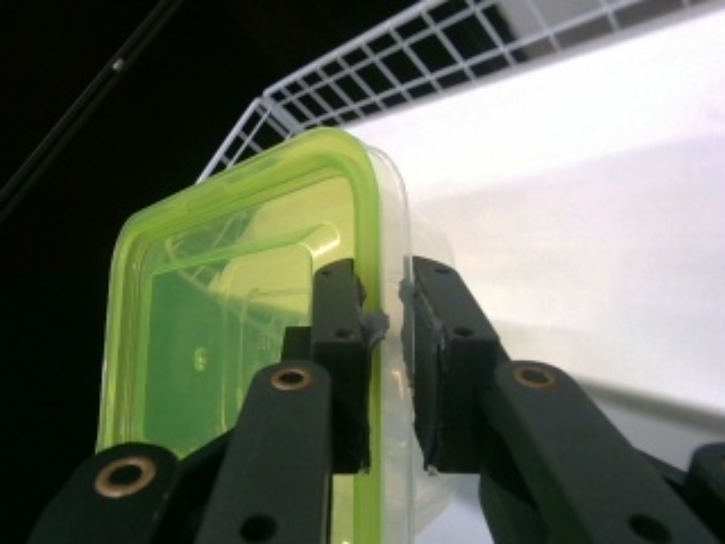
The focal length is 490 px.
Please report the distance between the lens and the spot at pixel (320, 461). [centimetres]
5.7 centimetres.
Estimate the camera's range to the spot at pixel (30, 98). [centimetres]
98.6 centimetres.
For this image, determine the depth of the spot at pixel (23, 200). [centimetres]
98.9 centimetres.
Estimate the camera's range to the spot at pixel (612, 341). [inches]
5.4 inches.
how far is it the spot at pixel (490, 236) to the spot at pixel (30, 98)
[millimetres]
1139 millimetres.
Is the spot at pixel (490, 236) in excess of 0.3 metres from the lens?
No.
